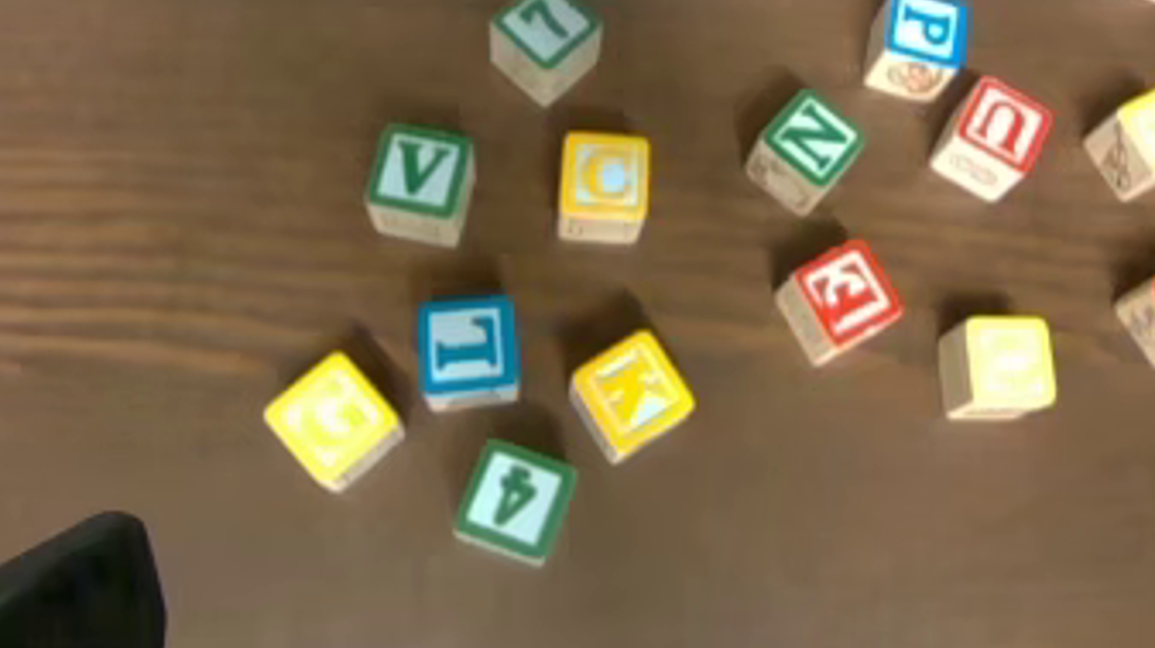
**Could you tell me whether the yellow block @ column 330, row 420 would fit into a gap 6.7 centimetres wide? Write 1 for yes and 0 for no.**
1

